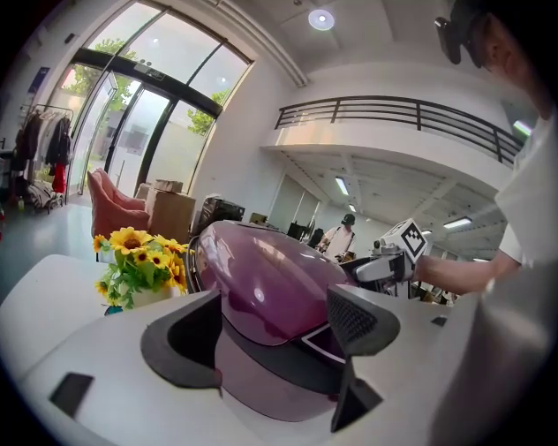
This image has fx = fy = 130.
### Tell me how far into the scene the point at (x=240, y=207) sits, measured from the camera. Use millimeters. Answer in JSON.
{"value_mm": 2292}

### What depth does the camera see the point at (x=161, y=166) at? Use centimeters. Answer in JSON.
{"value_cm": 191.2}

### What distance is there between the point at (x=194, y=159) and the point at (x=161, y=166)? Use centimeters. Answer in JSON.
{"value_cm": 69.3}

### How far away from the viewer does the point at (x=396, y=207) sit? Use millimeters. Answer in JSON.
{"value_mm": 3604}

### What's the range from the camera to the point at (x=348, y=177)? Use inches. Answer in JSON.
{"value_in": 133.0}

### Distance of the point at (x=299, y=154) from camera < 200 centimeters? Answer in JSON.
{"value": false}

